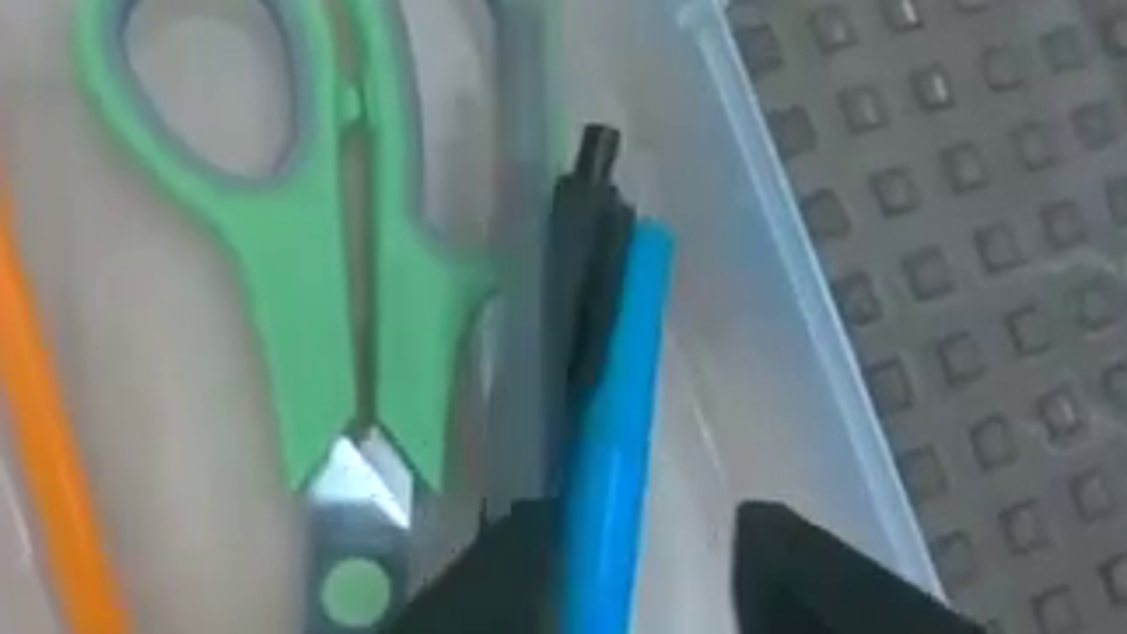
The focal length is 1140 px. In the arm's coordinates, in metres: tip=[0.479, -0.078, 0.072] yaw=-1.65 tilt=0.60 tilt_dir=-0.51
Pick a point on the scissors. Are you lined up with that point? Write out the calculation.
Scissors: pixel (365, 425)
Going straight down, the gripper lands at: (475, 555)
Offset right in the picture ≈ -0.020 m
Offset up in the picture ≈ 0.020 m
Picture right, in the arm's axes = (cos(yaw), sin(yaw)) = (cos(-1.65), sin(-1.65)) = (-0.079, -0.997)
Picture up, in the arm's axes = (-sin(yaw), cos(yaw)) = (0.997, -0.079)
Move = offset right × picture right + offset up × picture up = -0.020 × (-0.079, -0.997) + 0.020 × (0.997, -0.079) = (0.022, 0.018) m
Target = tip + move = (0.479, -0.078) + (0.022, 0.018) = (0.501, -0.060) m
Length of the move = √(0.022² + 0.018²) = 0.028 m
Lined up (within 0.02 m)? 0.028 ≥ 0.02, so no
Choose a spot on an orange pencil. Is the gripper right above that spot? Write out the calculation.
Orange pencil: pixel (92, 607)
Going straight down, the gripper lands at: (475, 555)
Offset right in the picture ≈ -0.058 m
Offset up in the picture ≈ -0.008 m
Picture right, in the arm's axes = (cos(yaw), sin(yaw)) = (cos(-1.65), sin(-1.65)) = (-0.079, -0.997)
Picture up, in the arm's axes = (-sin(yaw), cos(yaw)) = (0.997, -0.079)
Move = offset right × picture right + offset up × picture up = -0.058 × (-0.079, -0.997) + (-0.008) × (0.997, -0.079) = (-0.003, 0.058) m
Target = tip + move = (0.479, -0.078) + (-0.003, 0.058) = (0.476, -0.020) m
Length of the move = √((-0.003)² + 0.058²) = 0.058 m
Lined up (within 0.02 m)? 0.058 ≥ 0.02, so no
